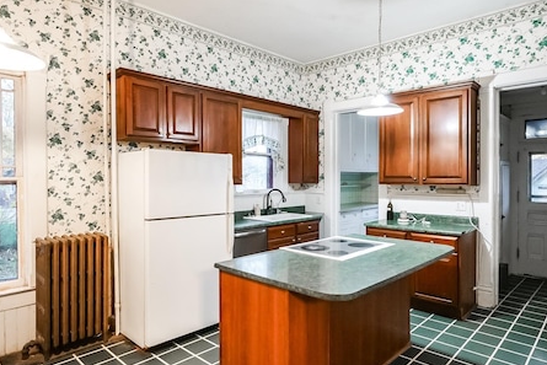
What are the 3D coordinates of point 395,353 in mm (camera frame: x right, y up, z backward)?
(949, -1325, -2723)

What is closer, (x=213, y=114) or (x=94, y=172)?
(x=94, y=172)

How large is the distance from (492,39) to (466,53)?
0.85 feet

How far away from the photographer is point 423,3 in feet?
10.8

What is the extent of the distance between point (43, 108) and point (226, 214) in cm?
173

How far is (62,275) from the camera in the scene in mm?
2868

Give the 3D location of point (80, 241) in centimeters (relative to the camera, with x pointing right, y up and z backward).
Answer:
(-156, -48, -296)

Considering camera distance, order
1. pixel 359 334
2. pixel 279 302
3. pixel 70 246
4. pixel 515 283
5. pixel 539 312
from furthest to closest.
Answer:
1. pixel 515 283
2. pixel 539 312
3. pixel 70 246
4. pixel 359 334
5. pixel 279 302

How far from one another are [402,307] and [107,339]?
2502mm

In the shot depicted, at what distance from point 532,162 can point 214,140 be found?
4465mm

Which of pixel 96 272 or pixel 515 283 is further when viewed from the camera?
pixel 515 283

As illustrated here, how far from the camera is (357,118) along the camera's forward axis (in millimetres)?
5579

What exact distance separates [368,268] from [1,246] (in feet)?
9.33

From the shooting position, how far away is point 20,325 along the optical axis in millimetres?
2896

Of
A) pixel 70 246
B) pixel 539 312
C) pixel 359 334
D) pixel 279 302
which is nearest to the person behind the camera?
pixel 279 302

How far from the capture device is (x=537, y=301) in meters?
3.83

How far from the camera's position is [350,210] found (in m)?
5.59

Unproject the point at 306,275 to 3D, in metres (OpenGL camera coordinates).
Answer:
(0.18, -0.50, -1.91)

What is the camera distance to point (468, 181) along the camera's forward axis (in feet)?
11.7

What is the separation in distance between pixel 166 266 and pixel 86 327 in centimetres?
82

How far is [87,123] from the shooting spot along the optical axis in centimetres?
321

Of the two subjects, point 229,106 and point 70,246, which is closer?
point 70,246

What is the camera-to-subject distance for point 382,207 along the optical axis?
175 inches
